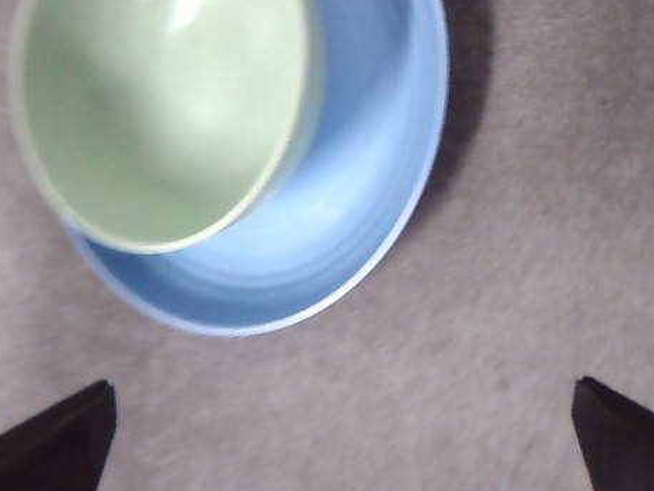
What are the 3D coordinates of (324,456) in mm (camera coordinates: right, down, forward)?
(-1, 93, 283)

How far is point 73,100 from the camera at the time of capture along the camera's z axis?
0.933 feet

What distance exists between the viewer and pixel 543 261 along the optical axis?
23.6cm

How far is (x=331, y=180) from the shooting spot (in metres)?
0.269

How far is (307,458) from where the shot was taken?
28.7 centimetres

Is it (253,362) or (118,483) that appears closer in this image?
(253,362)

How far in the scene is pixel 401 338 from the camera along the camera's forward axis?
0.264m

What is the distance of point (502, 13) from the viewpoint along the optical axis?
238 millimetres

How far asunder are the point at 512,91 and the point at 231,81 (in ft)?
0.405

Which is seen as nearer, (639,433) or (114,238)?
(639,433)

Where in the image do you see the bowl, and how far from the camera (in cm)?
(161, 70), 30.3 cm

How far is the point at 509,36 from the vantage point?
237mm

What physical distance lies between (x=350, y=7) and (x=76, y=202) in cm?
13.6

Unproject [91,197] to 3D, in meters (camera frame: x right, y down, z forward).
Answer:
(-0.097, -0.020, 0.269)

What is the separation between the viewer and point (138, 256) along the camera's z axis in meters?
0.303

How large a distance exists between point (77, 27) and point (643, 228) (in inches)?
9.52

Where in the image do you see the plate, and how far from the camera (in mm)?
(374, 90), 257 mm

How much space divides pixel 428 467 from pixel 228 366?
0.103 meters

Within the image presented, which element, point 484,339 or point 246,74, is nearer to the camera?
point 484,339
